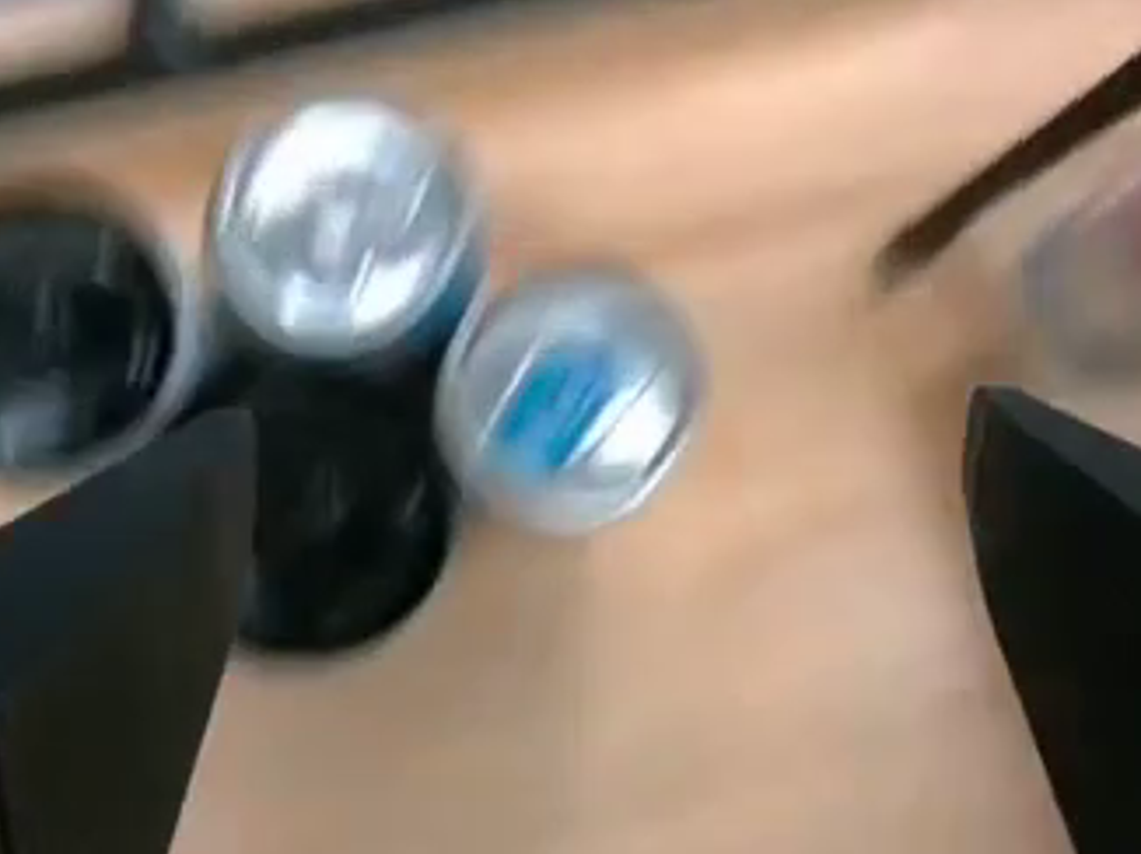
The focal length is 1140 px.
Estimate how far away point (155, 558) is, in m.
0.076
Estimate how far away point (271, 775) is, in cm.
33.0
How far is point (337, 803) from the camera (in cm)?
33.0
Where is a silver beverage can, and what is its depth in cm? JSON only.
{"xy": [575, 362], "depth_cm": 23.4}
